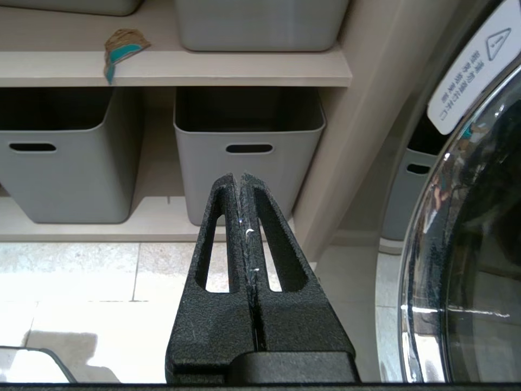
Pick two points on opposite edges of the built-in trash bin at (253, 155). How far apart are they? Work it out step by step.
Real size ≈ 23.5 cm
Edges: (179, 155), (312, 155)
Size in the image = 312 - 179 = 133 px
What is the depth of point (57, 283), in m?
0.772
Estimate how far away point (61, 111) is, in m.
0.885
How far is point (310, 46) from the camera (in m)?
0.511
